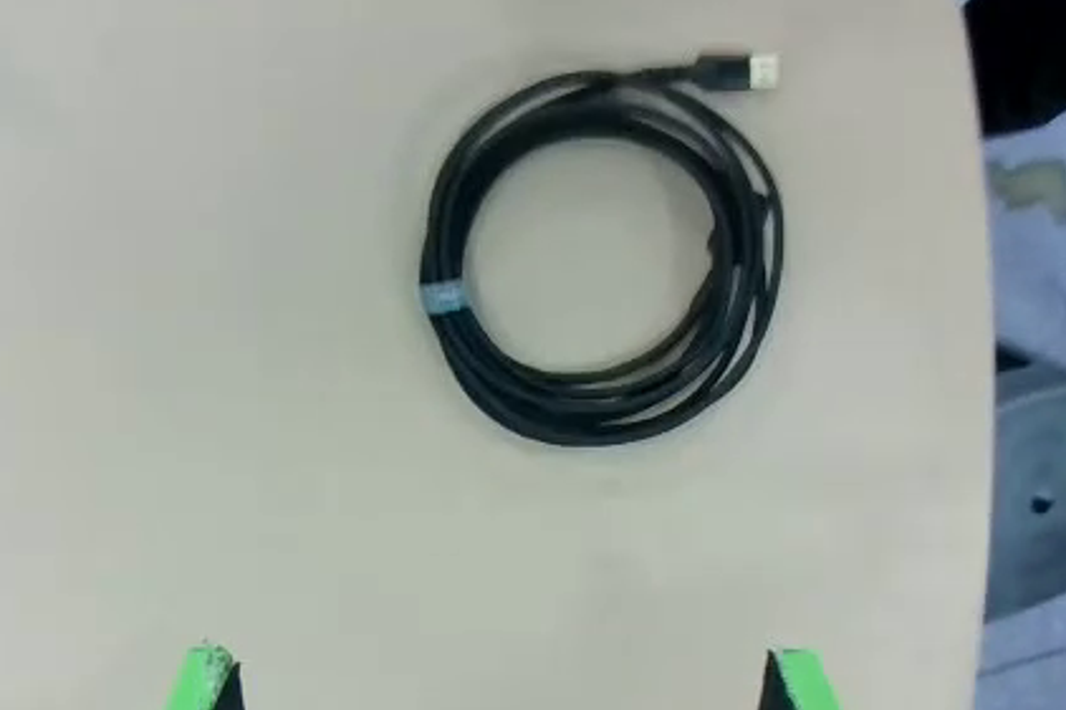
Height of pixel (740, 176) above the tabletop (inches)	0.7
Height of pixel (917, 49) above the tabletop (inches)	0.0
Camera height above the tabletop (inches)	13.9
